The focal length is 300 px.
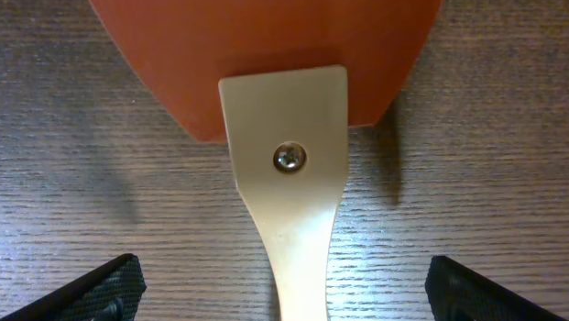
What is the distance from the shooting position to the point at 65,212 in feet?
0.351

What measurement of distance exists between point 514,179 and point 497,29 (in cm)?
5.5

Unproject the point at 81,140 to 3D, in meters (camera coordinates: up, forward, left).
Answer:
(0.007, 0.098, 0.068)

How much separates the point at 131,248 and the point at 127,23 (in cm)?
8.2

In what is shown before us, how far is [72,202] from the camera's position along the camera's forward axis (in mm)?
106

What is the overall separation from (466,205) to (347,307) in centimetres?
6.5

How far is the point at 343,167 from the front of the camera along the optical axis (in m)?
0.088

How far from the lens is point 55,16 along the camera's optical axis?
3.36 inches

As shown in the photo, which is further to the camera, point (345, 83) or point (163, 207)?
point (163, 207)

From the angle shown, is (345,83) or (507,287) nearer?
(345,83)

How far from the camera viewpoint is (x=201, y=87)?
79 mm

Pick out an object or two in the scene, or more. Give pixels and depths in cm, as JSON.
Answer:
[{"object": "orange spatula", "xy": [283, 125], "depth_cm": 8.3}]

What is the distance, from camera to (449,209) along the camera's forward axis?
0.375 feet

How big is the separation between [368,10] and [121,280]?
9.8 centimetres

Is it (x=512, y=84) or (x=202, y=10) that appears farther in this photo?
(x=512, y=84)

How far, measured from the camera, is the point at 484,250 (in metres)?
0.122

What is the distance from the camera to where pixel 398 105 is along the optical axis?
10.0cm

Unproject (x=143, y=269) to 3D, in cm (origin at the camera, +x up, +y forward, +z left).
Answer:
(-4.3, 11.7, 5.6)
